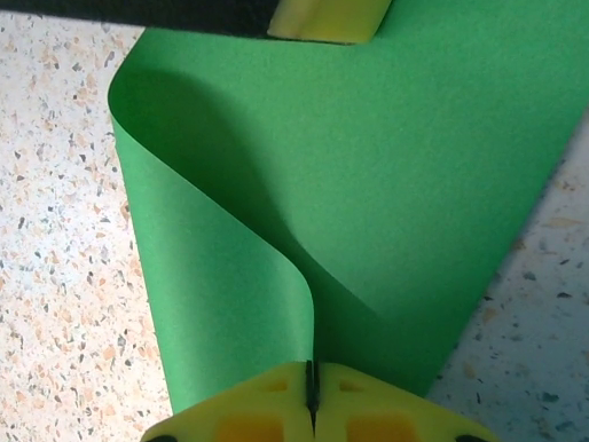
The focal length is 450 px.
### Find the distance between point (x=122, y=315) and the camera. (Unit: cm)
12.8 cm

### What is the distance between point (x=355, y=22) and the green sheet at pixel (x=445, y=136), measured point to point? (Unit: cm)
2.7 cm

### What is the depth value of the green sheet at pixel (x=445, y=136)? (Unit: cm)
8.4 cm

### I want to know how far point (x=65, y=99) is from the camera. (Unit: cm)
13.6 cm

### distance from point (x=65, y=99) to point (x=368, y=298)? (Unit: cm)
10.9 cm

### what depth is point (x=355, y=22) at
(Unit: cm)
7.6 cm

